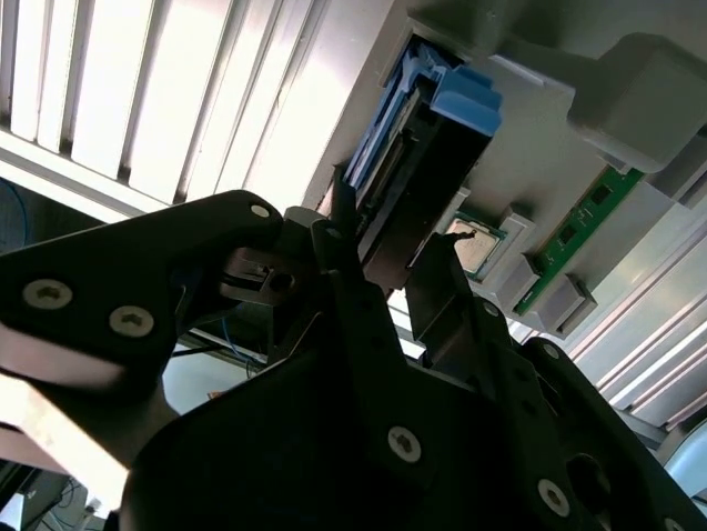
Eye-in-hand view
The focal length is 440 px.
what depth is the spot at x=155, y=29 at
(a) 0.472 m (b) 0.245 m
(b) 0.245 m

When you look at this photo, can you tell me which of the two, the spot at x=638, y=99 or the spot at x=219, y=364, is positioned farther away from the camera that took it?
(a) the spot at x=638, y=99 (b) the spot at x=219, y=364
(b) the spot at x=219, y=364

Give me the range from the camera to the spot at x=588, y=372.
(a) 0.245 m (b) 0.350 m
(b) 0.350 m

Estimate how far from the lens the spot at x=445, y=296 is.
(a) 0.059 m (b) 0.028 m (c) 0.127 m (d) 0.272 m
(c) 0.127 m

